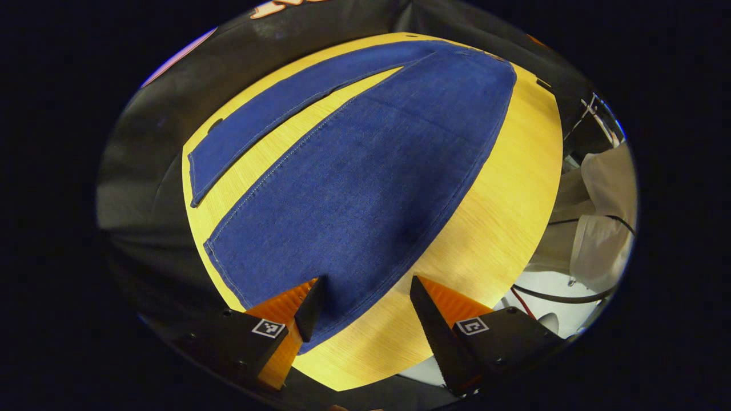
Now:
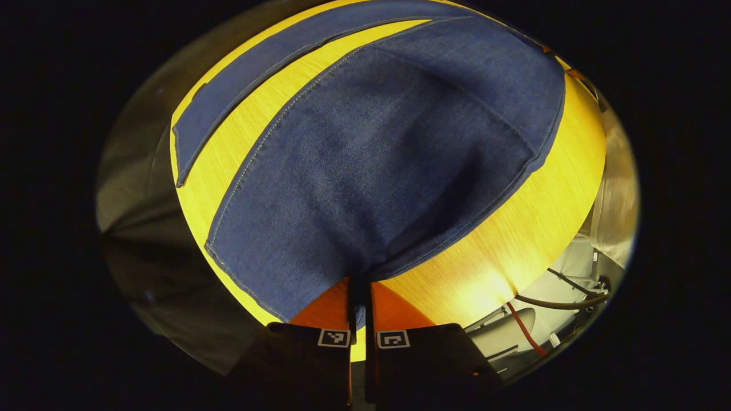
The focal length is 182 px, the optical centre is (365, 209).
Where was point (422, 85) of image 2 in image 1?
[400, 119]
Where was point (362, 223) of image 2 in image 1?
[372, 210]
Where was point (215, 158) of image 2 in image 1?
[238, 178]
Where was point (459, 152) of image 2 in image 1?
[431, 155]
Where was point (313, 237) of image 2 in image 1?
[332, 228]
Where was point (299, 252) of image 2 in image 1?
[318, 243]
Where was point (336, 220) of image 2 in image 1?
[351, 210]
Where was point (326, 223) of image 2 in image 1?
[343, 214]
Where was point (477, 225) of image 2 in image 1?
[460, 201]
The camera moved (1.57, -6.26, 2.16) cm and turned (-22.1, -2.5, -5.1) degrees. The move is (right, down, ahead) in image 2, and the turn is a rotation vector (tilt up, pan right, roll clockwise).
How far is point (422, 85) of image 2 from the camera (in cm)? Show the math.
In image 1: (400, 119)
Lens distortion: too large to triangulate
Depth ~ 9.2 cm
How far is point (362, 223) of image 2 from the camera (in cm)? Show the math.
In image 1: (372, 210)
Lens distortion: small
Without the rotation = (372, 210) rotated by (22.1, 2.5, 5.1) degrees = (384, 137)
Parallax in y = 137 - 223 = -86 px
Pixels from centre = 137 - 209 = -72 px
Depth = (focal length * move down - pixels from centre * move ahead) / parallax = (182 * (-6.26) - (-72) * 2.16) / (-86) = (-1139.32 - (-155.52)) / (-86) = -983.8 / (-86) = 11.4 cm
